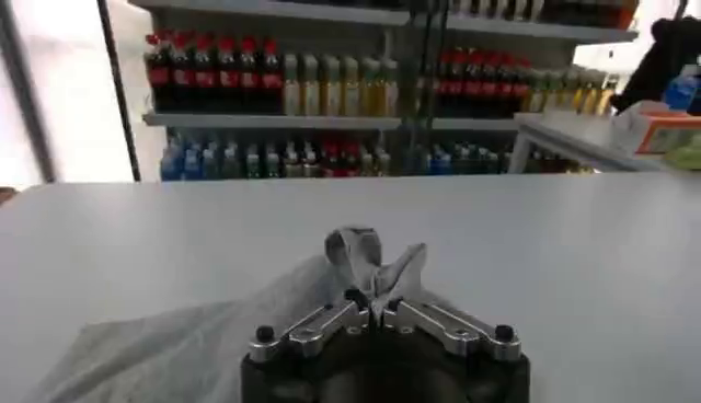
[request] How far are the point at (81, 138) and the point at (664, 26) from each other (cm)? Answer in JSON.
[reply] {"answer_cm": 245.6}
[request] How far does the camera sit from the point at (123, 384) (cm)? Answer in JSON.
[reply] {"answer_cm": 23.5}
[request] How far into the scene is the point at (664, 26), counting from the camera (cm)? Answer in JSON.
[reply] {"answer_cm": 122.3}
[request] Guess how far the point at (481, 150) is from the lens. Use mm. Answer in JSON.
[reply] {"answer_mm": 1502}
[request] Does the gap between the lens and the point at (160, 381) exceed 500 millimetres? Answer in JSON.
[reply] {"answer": false}
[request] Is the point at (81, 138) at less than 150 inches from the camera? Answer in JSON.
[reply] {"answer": true}
